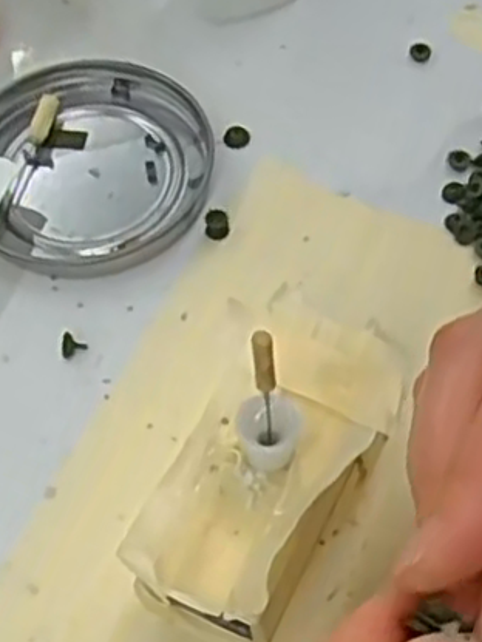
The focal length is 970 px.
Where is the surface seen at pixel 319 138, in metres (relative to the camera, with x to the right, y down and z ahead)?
(0.025, -0.059, 0.320)

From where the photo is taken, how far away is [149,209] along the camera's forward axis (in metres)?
0.31

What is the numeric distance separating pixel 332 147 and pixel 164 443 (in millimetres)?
114

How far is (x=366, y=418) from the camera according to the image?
231 millimetres

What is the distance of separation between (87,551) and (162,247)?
96mm

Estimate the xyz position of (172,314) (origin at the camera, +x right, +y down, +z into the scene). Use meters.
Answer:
(-0.020, -0.002, 0.288)

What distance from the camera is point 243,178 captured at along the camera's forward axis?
315mm

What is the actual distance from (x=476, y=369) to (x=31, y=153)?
0.19m

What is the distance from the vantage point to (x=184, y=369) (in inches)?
11.00

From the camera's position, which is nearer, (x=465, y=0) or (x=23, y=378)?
(x=23, y=378)

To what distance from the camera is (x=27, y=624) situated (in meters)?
0.24

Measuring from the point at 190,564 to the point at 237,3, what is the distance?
0.685 feet

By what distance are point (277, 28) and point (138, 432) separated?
158 millimetres

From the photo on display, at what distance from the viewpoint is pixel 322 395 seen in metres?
0.23

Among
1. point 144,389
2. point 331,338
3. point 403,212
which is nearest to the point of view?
point 331,338

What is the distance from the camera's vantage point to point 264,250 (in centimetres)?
30.0

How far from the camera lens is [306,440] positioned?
0.23m

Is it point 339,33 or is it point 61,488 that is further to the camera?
point 339,33

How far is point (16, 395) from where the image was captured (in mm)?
276

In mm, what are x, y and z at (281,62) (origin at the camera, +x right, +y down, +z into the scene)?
(14, -87, 338)

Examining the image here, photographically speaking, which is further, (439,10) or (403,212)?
(439,10)

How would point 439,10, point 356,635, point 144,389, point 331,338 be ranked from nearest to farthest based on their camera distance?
point 356,635 → point 331,338 → point 144,389 → point 439,10

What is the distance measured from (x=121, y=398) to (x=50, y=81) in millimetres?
119
